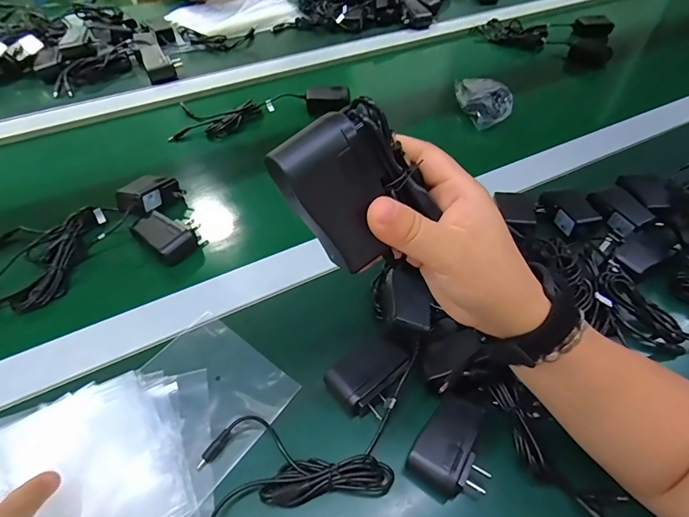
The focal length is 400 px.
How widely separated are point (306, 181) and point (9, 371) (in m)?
0.46

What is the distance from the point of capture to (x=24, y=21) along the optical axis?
32.38 inches

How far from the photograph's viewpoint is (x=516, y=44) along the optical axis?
840mm

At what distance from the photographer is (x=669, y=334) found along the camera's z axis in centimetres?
37.4

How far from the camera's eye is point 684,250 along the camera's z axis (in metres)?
0.41

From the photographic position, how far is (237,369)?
38.7cm

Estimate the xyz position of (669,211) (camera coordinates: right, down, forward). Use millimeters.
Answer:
(391, -57, 467)

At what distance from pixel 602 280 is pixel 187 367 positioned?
1.367ft

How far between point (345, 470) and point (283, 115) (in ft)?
1.85

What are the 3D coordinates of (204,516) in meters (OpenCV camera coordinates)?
(-0.106, 0.196, 0.315)

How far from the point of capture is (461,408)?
1.108 ft

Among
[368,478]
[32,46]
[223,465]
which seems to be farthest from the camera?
[32,46]

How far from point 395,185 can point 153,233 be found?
361mm

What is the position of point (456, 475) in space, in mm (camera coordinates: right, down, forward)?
(85, 165, 303)

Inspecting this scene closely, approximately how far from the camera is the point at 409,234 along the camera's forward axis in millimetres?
197

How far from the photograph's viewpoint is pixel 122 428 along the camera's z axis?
0.35 m

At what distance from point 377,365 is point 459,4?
3.439ft

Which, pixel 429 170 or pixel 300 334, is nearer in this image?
pixel 429 170

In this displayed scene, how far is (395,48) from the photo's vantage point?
895mm

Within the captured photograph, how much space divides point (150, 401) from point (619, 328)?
1.473 feet

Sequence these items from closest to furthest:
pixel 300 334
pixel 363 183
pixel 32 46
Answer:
pixel 363 183 < pixel 300 334 < pixel 32 46

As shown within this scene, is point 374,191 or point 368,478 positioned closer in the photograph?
point 374,191

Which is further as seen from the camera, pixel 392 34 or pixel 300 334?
pixel 392 34
